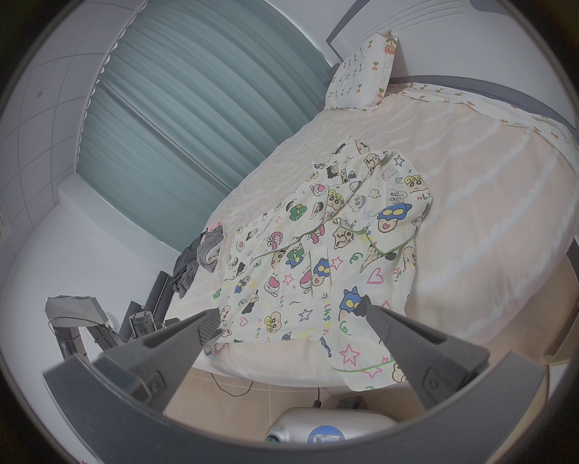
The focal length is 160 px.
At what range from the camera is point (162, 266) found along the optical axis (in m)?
2.117

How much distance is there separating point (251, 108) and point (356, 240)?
1605 mm

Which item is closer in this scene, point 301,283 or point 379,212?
point 379,212

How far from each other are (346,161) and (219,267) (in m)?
0.584

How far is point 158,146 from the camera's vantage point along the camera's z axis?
131.5cm

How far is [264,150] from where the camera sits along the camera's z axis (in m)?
1.510

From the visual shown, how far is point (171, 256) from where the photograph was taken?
89.28 inches

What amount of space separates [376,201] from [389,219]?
0.267 ft

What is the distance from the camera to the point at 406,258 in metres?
0.165

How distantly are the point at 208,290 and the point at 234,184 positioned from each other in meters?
1.452

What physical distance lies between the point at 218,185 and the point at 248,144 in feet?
2.015

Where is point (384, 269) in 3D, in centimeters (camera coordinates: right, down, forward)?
(11.4, 4.3, 16.6)

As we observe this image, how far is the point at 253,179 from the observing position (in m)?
1.130

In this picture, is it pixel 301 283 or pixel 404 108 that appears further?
pixel 404 108

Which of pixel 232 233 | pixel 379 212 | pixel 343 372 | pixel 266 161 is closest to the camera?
pixel 343 372

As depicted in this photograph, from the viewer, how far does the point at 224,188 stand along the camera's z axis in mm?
1753

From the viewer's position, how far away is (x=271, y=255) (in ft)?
1.257

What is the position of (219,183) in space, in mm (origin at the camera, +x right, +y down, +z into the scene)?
(-815, -582, 1705)

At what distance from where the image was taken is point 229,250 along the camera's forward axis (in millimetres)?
625

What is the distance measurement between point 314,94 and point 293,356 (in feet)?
5.886

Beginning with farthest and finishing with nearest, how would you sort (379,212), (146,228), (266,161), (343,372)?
(146,228) → (266,161) → (379,212) → (343,372)

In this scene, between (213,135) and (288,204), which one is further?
(213,135)

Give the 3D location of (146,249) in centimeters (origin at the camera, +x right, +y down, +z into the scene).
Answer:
(-230.7, 25.7, 197.3)
